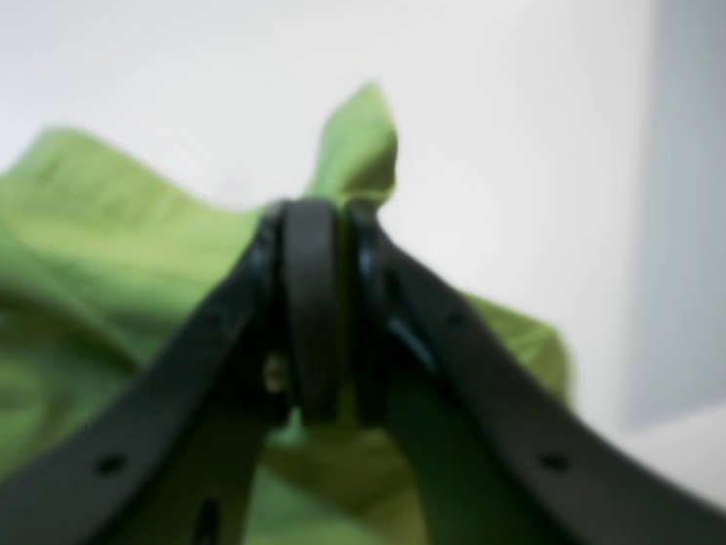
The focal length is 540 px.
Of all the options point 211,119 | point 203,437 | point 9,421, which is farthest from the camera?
point 211,119

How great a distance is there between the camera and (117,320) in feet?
0.50

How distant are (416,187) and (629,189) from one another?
0.319ft

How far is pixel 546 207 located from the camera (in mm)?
224

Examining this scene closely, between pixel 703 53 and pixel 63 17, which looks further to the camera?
pixel 703 53

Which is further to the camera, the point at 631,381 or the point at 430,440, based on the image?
the point at 631,381

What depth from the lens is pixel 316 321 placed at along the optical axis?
92 mm

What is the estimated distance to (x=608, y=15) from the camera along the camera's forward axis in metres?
0.27

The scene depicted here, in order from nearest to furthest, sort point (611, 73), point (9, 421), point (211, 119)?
point (9, 421)
point (211, 119)
point (611, 73)

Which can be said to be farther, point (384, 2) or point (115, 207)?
point (384, 2)

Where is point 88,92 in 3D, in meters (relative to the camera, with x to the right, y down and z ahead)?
(-0.101, -0.066, 0.193)

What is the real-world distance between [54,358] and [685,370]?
0.731ft

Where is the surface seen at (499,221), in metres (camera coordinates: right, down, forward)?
(0.054, -0.020, 0.216)

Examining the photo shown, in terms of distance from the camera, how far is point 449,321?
84 millimetres

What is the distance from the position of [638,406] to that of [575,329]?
0.116 feet

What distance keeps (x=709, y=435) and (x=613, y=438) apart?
4.1 centimetres

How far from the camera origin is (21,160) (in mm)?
171

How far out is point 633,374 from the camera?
0.680 feet

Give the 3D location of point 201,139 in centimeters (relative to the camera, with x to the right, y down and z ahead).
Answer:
(-6.0, -4.9, 19.7)

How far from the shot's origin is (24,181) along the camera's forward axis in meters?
0.16

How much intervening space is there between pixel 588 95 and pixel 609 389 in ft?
0.44

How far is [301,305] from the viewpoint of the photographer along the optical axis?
0.09m

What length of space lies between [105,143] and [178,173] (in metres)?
0.03
